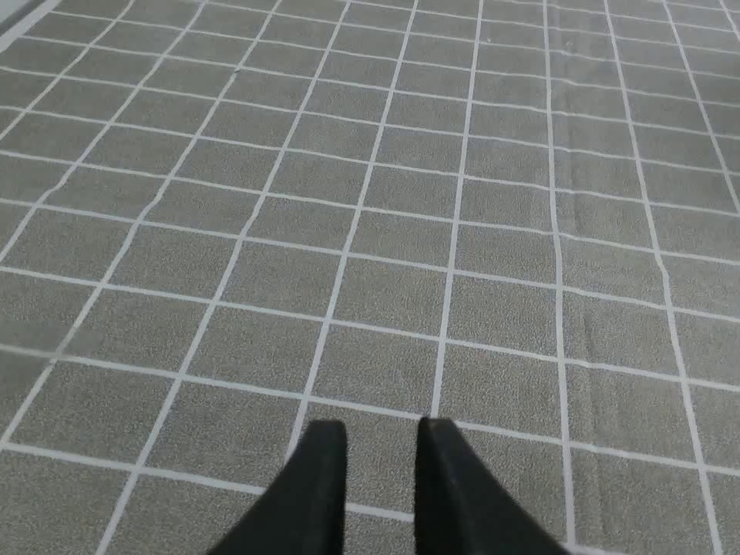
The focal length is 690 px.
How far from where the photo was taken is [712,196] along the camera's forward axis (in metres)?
0.38

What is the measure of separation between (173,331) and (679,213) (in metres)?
0.26

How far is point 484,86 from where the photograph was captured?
1.471ft

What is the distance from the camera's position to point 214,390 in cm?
26.2

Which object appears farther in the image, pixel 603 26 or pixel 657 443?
pixel 603 26

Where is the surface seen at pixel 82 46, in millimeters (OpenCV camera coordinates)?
(-185, -149, 449)

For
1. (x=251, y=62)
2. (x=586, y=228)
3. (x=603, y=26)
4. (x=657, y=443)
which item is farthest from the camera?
(x=603, y=26)

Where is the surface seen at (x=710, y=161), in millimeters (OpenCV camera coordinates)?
(194, -66, 405)

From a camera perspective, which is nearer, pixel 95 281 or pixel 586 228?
pixel 95 281

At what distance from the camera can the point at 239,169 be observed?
36.6 cm

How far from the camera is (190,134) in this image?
0.39m

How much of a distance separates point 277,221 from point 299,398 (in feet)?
0.35

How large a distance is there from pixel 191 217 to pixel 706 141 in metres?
0.30

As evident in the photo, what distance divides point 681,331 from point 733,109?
219 mm

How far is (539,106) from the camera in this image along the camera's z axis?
43.6 cm

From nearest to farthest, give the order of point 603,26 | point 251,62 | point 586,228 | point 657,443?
1. point 657,443
2. point 586,228
3. point 251,62
4. point 603,26

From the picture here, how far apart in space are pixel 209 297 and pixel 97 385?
59mm

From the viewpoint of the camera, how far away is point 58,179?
34.8 centimetres

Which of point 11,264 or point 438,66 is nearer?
point 11,264

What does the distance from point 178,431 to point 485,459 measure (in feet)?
0.36

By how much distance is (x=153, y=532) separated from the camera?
0.722ft

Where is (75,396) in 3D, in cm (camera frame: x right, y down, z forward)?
(-10.8, 4.4, 25.4)

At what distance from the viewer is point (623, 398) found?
274 mm
